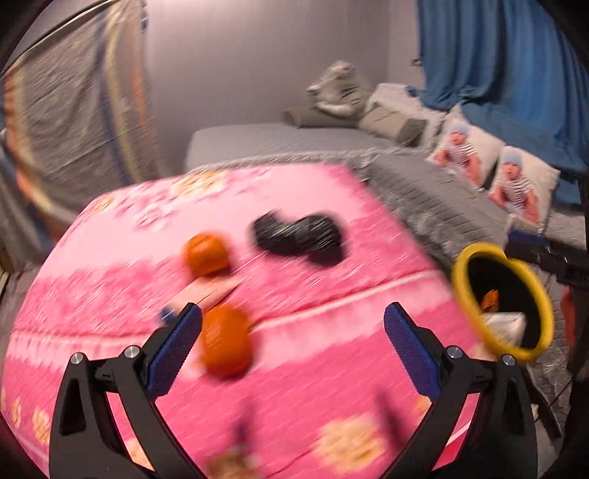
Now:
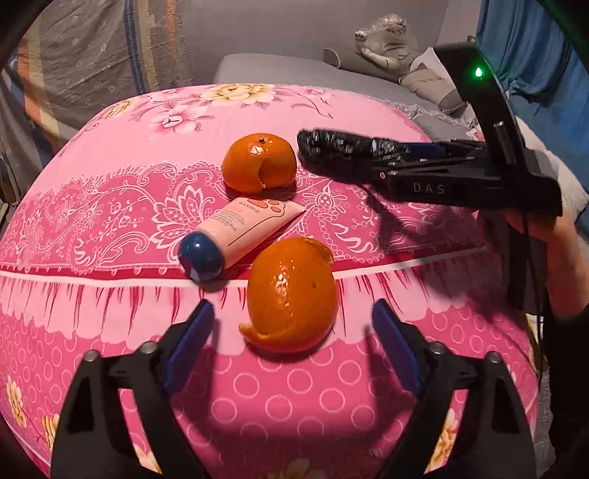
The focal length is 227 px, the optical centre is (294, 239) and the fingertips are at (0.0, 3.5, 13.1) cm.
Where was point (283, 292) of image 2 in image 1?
[214, 340]
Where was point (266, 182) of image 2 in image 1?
[210, 268]
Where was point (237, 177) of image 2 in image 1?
[192, 267]
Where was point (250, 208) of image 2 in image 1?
[200, 288]
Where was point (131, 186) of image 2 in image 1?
[124, 276]
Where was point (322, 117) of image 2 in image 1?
[261, 199]
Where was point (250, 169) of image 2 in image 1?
[199, 261]
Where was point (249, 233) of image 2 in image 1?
[200, 304]
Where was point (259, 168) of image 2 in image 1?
[205, 260]
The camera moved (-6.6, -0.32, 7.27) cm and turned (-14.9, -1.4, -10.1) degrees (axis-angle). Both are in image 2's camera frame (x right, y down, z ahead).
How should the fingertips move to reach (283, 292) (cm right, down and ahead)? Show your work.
Same point in image 1: (214, 340)
Lens distortion: too large to triangulate
Depth: about 10.6 cm
Right of the camera = (x - centre x) * depth / focal length = (283 - 294) * 10.6 / 227 = -0.5 cm
Down from the camera = (y - centre y) * depth / focal length = (292 - 239) * 10.6 / 227 = 2.5 cm
Offset = (right, down, depth) - fingertips = (-0.5, 2.5, 10.6) - (0.0, 3.5, 13.1) = (-0.5, -1.0, -2.5) cm
Would the fingertips close on that exact spot? maybe
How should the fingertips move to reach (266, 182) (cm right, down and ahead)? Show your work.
Same point in image 1: (210, 268)
Lens distortion: too large to triangulate
Depth: about 17.1 cm
Right of the camera = (x - centre x) * depth / focal length = (266 - 294) * 17.1 / 227 = -2.1 cm
Down from the camera = (y - centre y) * depth / focal length = (182 - 239) * 17.1 / 227 = -4.3 cm
Offset = (right, down, depth) - fingertips = (-2.1, -4.3, 17.1) - (0.0, 3.5, 13.1) = (-2.1, -7.8, 4.0) cm
Would the fingertips close on that exact spot? no
